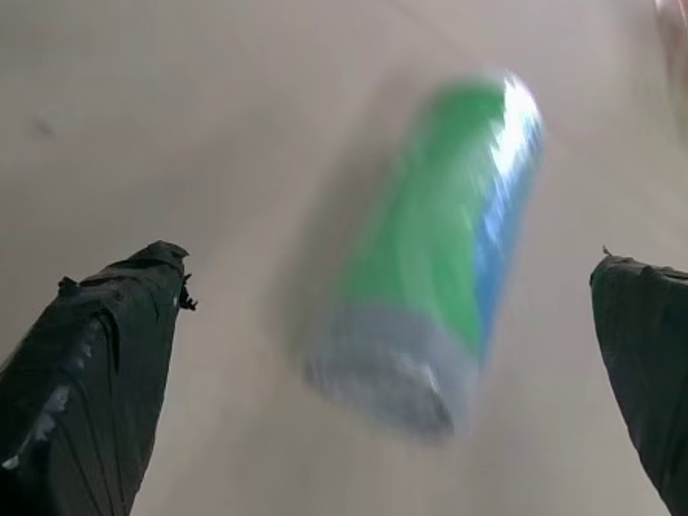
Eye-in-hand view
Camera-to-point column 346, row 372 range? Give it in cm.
17.5 centimetres
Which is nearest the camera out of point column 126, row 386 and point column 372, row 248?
Point column 126, row 386
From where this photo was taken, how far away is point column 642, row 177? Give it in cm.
31.7 centimetres
